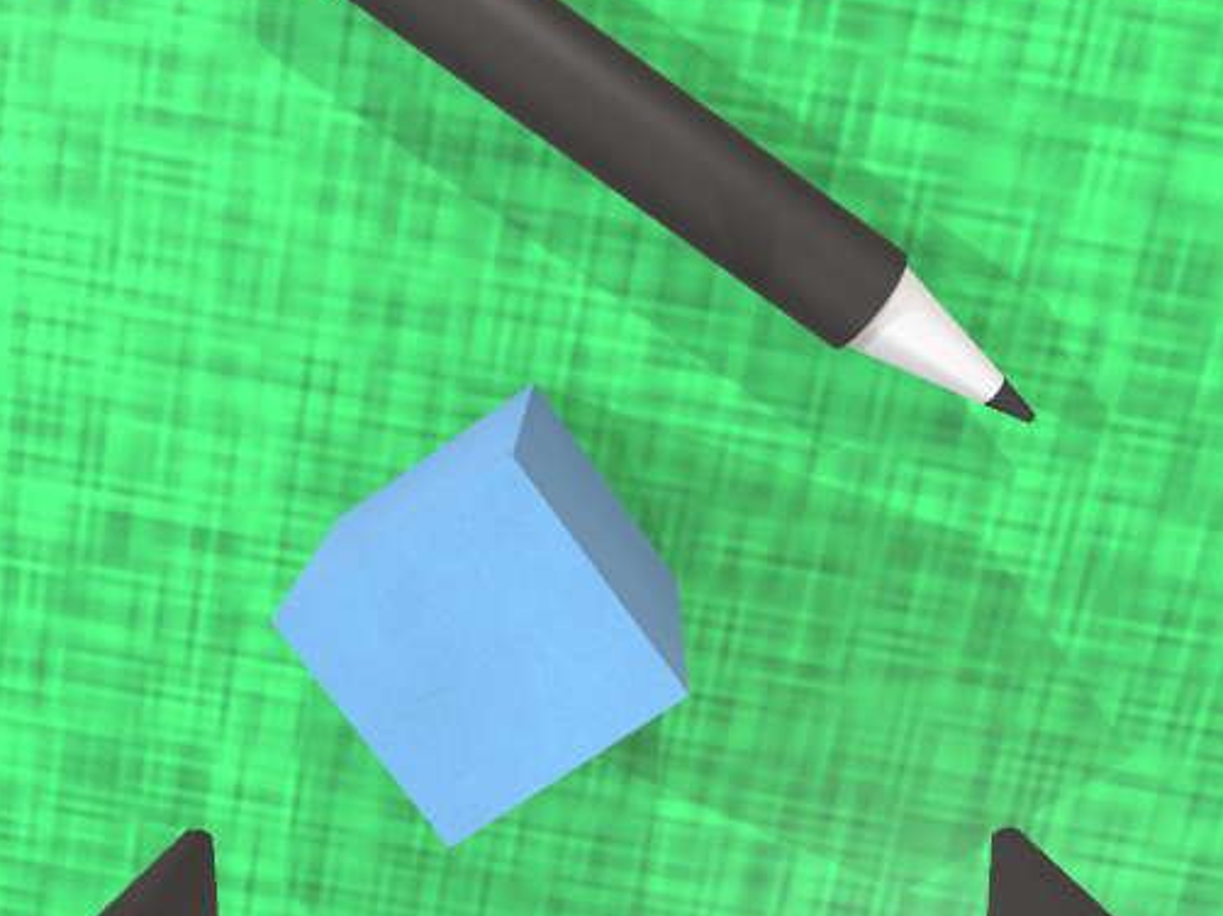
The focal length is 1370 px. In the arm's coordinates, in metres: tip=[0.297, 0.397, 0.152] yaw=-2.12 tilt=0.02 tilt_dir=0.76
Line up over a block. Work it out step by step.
Block: at (490, 620)
Going straight down, the gripper lands at: (607, 630)
Error right in the picture ≈ -0.015 m
Error up in the picture ≈ 0.018 m
Picture right, in the arm's axes = (cos(yaw), sin(yaw)) = (cos(-2.12), sin(-2.12)) = (-0.522, -0.853)
Picture up, in the arm's axes = (-sin(yaw), cos(yaw)) = (0.853, -0.522)
Move = error right * picture right + error up * picture up = -0.015 * (-0.522, -0.853) + 0.018 * (0.853, -0.522) = (0.023, 0.003) m
Target = tip + move = (0.297, 0.397) + (0.023, 0.003) = (0.320, 0.400) m
Length of the move = sqrt(0.023^2 + 0.003^2) = 0.023 m
Lined up already (within 0.02 m)? 0.023 >= 0.02, so no
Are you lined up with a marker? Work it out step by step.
Marker: at (612, 113)
Going straight down, the gripper lands at: (607, 630)
Error right in the picture ≈ 0.001 m
Error up in the picture ≈ 0.079 m
Picture right, in the arm's axes = (cos(yaw), sin(yaw)) = (cos(-2.12), sin(-2.12)) = (-0.522, -0.853)
Picture up, in the arm's axes = (-sin(yaw), cos(yaw)) = (0.853, -0.522)
Move = error right * picture right + error up * picture up = 0.001 * (-0.522, -0.853) + 0.079 * (0.853, -0.522) = (0.067, -0.042) m
Target = tip + move = (0.297, 0.397) + (0.067, -0.042) = (0.364, 0.355) m
Length of the move = sqrt(0.067^2 + (-0.042)^2) = 0.079 m
Lined up (within 0.02 m)? 0.079 >= 0.02, so no
